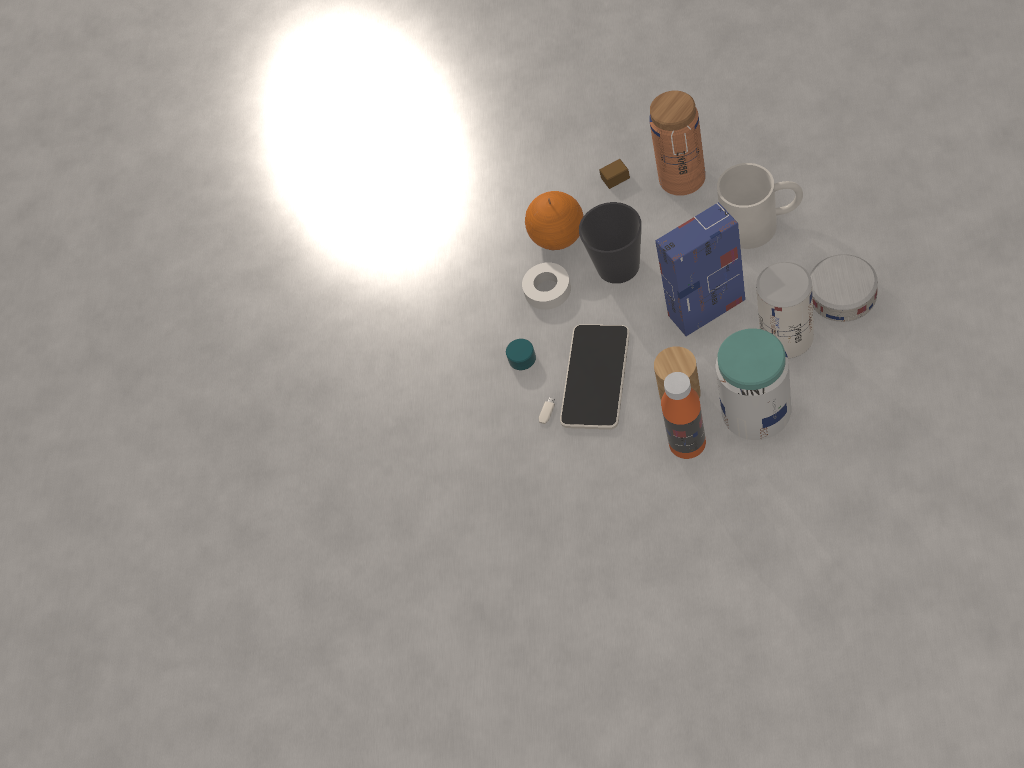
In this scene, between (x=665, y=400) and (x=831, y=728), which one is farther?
(x=665, y=400)

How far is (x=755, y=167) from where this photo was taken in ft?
6.429

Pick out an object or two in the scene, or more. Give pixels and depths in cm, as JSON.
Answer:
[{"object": "can", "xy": [843, 287], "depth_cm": 189.8}]

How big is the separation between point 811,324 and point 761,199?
0.751 feet

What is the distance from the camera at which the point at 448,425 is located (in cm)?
193.9

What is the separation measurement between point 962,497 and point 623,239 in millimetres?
557

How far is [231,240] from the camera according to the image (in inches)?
85.48

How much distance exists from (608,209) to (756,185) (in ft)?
0.650

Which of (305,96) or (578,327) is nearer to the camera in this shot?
(578,327)

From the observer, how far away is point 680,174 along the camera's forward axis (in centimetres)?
202.0

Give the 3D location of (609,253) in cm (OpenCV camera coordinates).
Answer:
(12.4, -16.6, 193.2)

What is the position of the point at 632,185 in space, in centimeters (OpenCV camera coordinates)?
(16.6, -27.3, 209.0)

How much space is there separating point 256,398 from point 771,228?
0.715m

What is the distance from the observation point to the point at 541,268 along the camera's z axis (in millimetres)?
2020

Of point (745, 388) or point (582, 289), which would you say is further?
point (582, 289)

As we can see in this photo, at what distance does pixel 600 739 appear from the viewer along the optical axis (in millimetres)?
1686

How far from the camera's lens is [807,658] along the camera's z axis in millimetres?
1691

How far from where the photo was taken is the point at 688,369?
1.836m
